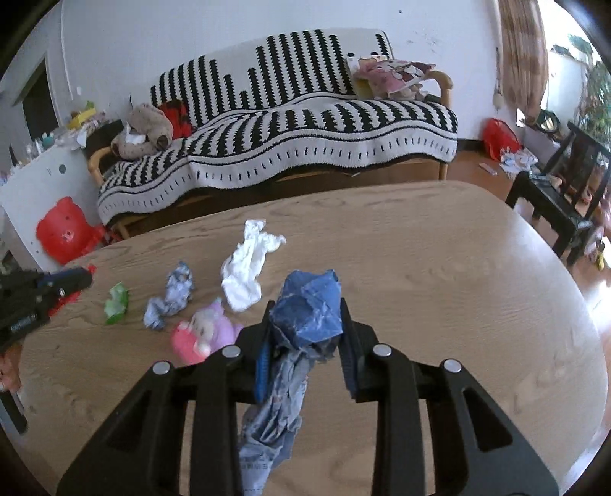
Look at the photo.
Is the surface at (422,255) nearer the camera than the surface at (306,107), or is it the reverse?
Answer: Pretty sure it's the surface at (422,255).
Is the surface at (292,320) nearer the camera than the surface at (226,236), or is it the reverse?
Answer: Pretty sure it's the surface at (292,320).
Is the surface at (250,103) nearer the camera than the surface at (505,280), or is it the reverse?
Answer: Pretty sure it's the surface at (505,280).
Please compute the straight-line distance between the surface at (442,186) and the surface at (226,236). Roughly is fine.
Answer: ~0.39 m
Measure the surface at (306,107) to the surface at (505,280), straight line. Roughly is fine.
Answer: That's roughly 0.97 m.
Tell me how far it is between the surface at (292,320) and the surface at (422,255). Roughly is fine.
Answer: It comes to 0.23 m.
